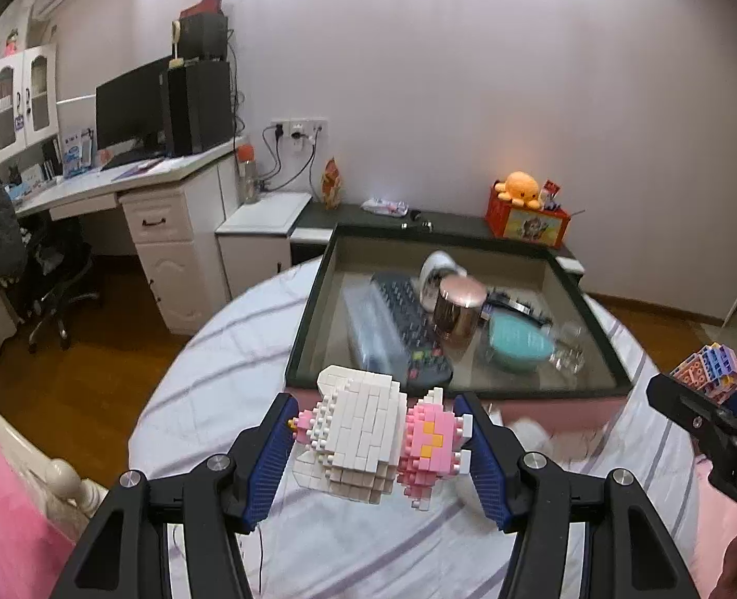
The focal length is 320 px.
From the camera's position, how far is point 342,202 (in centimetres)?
140.4

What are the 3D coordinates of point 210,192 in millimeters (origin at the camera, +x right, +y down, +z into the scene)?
(-580, -401, 1035)

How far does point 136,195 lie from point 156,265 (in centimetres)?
29.1

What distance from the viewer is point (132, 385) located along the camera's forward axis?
3.307ft

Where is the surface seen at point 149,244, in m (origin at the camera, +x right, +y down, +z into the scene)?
(-0.804, -0.213, 0.967)

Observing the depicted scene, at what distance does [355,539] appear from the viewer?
16.0cm

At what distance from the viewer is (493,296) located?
34.5 cm

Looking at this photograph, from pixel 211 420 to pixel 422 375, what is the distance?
0.580 ft

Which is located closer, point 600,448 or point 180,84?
point 600,448

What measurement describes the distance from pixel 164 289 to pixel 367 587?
1.279 meters

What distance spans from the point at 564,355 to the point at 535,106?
1.297 metres

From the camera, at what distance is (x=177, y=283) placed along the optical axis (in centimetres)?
108.0

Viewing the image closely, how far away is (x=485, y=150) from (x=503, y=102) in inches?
9.35

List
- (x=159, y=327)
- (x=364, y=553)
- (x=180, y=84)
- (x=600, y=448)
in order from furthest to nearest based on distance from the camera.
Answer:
(x=159, y=327) → (x=180, y=84) → (x=600, y=448) → (x=364, y=553)

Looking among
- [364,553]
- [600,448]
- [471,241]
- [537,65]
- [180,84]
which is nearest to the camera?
[364,553]

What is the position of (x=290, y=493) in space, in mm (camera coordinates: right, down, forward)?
(-53, 129, 183)

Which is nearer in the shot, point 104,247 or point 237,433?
point 237,433

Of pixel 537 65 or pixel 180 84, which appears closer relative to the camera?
pixel 180 84

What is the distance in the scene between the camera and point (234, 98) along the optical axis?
1111mm

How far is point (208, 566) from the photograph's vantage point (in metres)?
0.038

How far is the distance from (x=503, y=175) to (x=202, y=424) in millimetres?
1440

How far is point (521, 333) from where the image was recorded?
0.268 m

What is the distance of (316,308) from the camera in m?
0.279
